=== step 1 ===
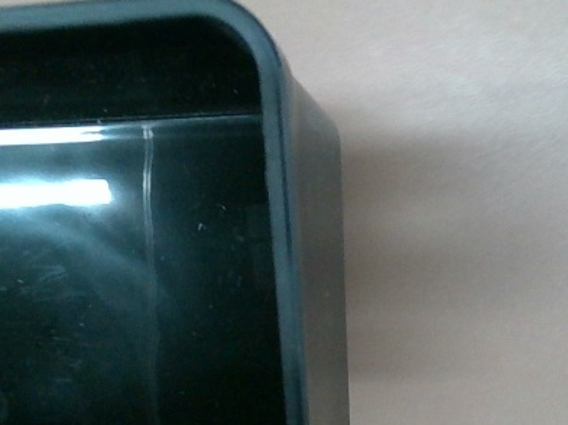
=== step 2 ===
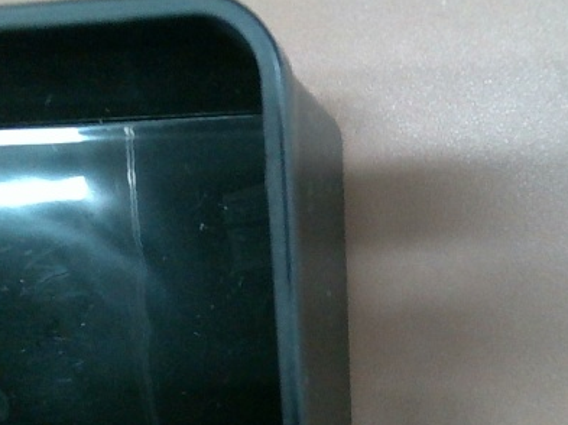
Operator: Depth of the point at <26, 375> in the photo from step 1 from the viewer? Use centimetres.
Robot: About 23 cm.
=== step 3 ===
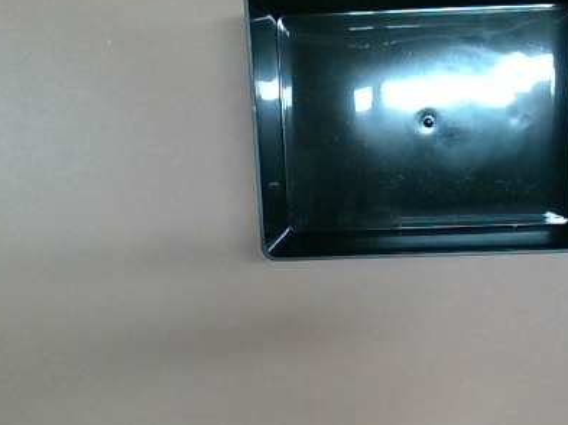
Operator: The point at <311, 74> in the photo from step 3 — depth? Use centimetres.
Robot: About 59 cm.
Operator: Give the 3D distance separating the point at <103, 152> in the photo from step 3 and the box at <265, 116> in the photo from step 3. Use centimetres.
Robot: About 19 cm.
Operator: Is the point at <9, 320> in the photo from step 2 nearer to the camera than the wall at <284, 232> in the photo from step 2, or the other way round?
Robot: The wall at <284, 232> in the photo from step 2.
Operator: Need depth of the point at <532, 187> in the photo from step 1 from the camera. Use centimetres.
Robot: About 26 cm.
